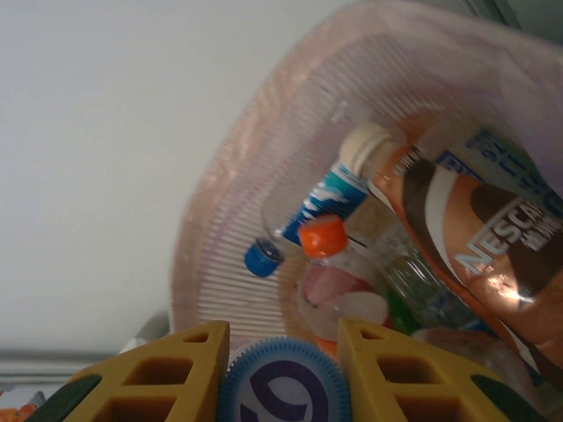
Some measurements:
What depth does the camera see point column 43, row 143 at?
The depth is 48.7 cm.
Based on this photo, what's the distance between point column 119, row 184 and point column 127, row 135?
Just about 10.1 cm.
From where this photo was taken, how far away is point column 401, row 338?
About 7.8 cm.
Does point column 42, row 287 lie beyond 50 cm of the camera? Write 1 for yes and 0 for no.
1
